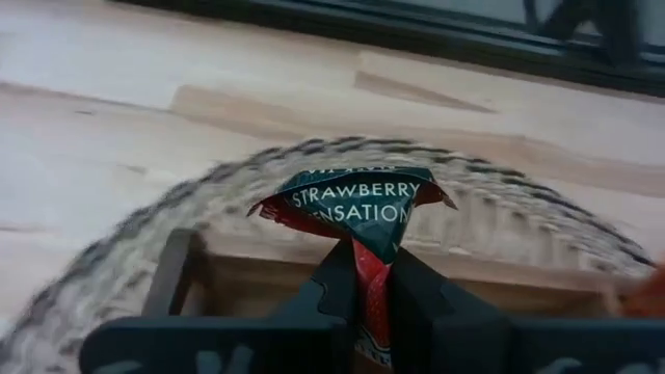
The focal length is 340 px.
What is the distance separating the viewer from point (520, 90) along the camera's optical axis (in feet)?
0.83

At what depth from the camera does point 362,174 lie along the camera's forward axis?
0.287 feet

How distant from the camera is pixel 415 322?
66mm

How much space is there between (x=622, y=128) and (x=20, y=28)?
1.446ft

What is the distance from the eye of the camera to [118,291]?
160 millimetres

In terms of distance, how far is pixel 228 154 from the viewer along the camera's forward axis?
0.678 feet

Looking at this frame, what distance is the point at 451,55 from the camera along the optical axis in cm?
26.2

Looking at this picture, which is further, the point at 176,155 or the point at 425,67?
the point at 425,67

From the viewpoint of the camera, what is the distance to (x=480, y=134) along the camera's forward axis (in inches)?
9.01

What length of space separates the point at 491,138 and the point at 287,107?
0.458ft

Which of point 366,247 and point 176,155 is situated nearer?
point 366,247

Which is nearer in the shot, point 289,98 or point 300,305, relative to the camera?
point 300,305

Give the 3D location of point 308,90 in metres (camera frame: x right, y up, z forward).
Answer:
(-0.018, 0.068, 0.236)

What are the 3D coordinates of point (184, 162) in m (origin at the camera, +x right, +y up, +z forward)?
(-0.089, 0.016, 0.201)

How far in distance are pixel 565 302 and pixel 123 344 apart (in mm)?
162

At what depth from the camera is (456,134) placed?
0.23 m

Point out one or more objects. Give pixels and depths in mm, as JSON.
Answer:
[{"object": "red tea sachet", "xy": [360, 206], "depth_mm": 86}]

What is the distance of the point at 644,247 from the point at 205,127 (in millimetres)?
275
